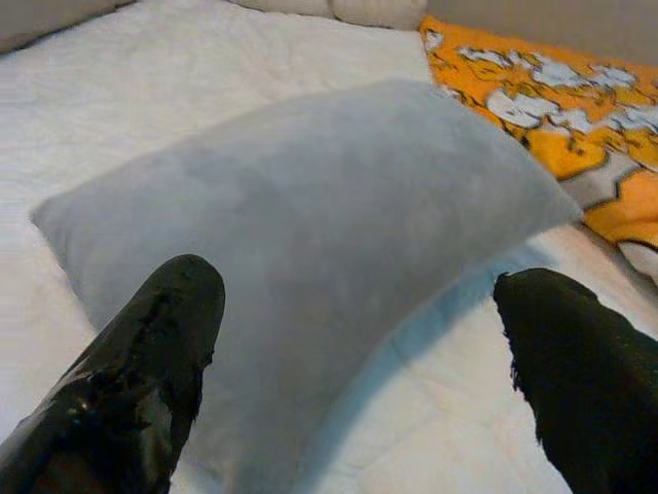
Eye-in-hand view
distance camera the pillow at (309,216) 24.5 cm.
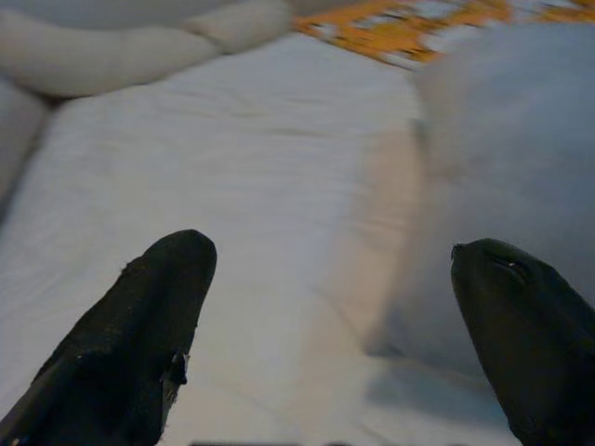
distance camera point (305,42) 96.1 cm.
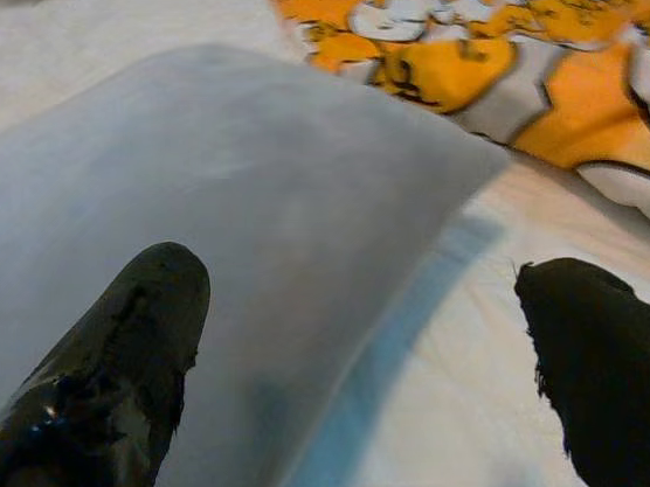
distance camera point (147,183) 18.3 cm.
